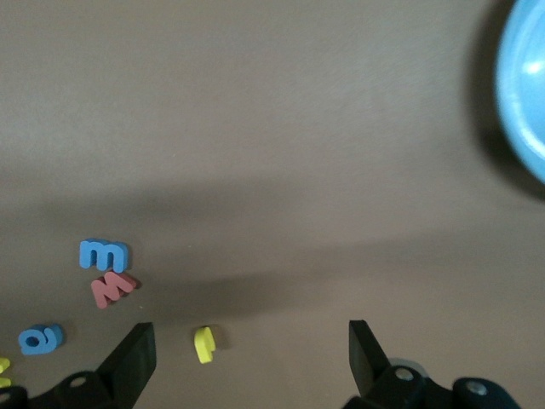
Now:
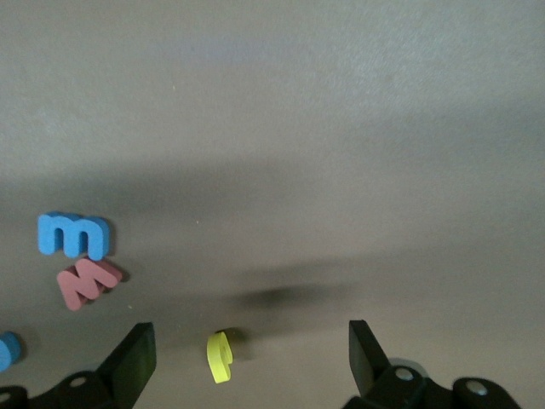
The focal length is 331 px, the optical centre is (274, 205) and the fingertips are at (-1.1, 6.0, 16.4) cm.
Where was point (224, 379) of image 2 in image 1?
[207, 361]
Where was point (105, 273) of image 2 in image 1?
[124, 282]
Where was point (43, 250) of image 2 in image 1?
[82, 265]
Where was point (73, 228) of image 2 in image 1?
[104, 250]
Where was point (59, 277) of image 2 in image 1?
[92, 284]
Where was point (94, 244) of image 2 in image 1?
[117, 262]
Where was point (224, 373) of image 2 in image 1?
[207, 357]
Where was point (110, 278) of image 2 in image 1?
[128, 285]
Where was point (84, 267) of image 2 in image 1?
[110, 277]
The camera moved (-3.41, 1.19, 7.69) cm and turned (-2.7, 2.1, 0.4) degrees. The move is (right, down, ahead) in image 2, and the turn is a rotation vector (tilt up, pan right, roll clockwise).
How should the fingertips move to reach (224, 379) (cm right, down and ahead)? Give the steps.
Same point in image 1: (207, 361)
Lens distortion: small
Corrected for the turn = (207, 361) rotated by (2.7, -2.1, -0.4) degrees = (197, 344)
Shift in y = 344 − 379 = -35 px
Pixels from centre = 344 − 205 = 139 px
Depth = (focal length × move down − pixels from centre × move ahead) ÷ shift = (331 × 1.19 − 139 × 7.69) ÷ (-35) = (393.89 − 1068.91) ÷ (-35) = -675.02 ÷ (-35) = 19.3 cm
Right of the camera = (x − centre x) × depth ÷ focal length = (224 − 274) × 19.3 ÷ 331 = -2.9 cm
Down from the camera = (y − centre y) × depth ÷ focal length = (379 − 205) × 19.3 ÷ 331 = 10.1 cm
From the fingertips = (right, down, depth) − fingertips = (-2.9, 10.1, 19.3) − (-1.1, 6.0, 16.4) = (-1.8, 4.1, 2.9) cm
Between the fingers? no
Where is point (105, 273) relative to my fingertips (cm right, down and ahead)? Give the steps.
Same point in image 1: (124, 282)
Lens distortion: small
Corrected for the turn = (124, 282) rotated by (2.7, -2.1, -0.4) degrees = (111, 268)
Shift in x = 111 − 105 = 6 px, too small to triangulate
Depth by eye ≈ 19.0 cm
Right of the camera = (x − centre x) × depth ÷ focal length = (105 − 274) × 19.0 ÷ 331 = -9.7 cm
Down from the camera = (y − centre y) × depth ÷ focal length = (273 − 205) × 19.0 ÷ 331 = 3.9 cm
From the fingertips = (right, down, depth) − fingertips = (-9.7, 3.9, 19.0) − (-1.1, 6.0, 16.4) = (-8.6, -2.1, 2.6) cm
Between the fingers? no
